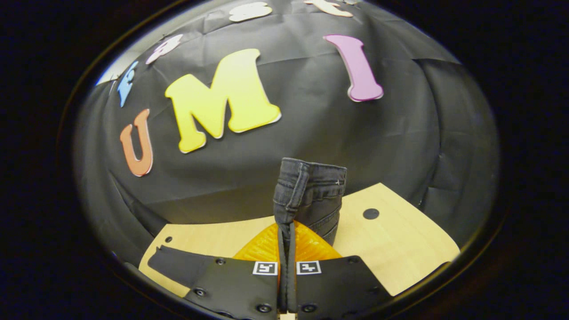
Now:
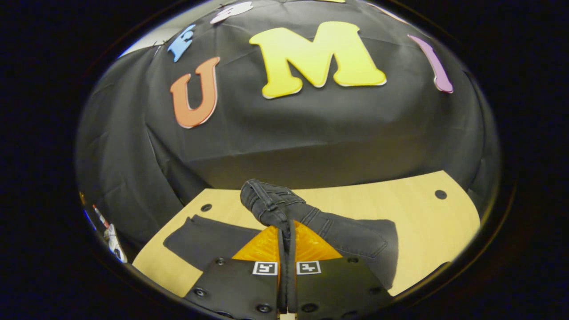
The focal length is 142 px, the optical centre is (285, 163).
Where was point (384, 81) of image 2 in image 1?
[278, 115]
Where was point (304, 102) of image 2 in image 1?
[210, 153]
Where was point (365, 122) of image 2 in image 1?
[264, 163]
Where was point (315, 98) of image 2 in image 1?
[218, 148]
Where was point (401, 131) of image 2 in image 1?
[309, 162]
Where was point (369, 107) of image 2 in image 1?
[265, 148]
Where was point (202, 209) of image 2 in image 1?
[165, 240]
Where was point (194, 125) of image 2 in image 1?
[142, 174]
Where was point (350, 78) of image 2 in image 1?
[243, 123]
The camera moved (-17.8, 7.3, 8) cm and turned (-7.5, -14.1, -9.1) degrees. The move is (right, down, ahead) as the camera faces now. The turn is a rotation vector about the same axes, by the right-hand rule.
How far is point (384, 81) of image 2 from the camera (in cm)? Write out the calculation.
In image 1: (278, 115)
Lens distortion: too large to triangulate
Depth by eye ≈ 26.0 cm
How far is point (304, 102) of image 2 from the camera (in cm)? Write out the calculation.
In image 1: (210, 153)
Lens distortion: too large to triangulate
Depth by eye ≈ 36.0 cm
